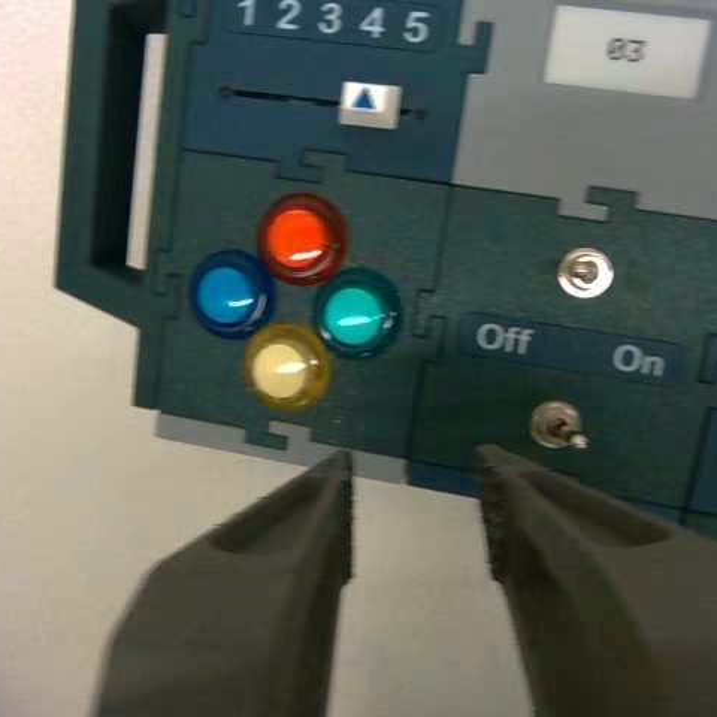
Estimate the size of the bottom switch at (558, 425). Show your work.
Physical size ≈ 1.8 cm
Opposite edges: (529, 425), (581, 425)
Apparent size = 581 − 529 = 52 px
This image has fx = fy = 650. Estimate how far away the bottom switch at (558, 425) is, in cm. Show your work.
Depth = focal length × physical size / apparent size = 650 × 1.8 / 52 = 22.5 cm
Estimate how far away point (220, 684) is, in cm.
6.8
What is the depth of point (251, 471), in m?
0.348
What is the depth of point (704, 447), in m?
0.228
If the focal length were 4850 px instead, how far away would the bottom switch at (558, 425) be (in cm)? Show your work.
Depth = focal length × physical size / apparent size = 4850 × 1.8 / 52 = 167.9 cm
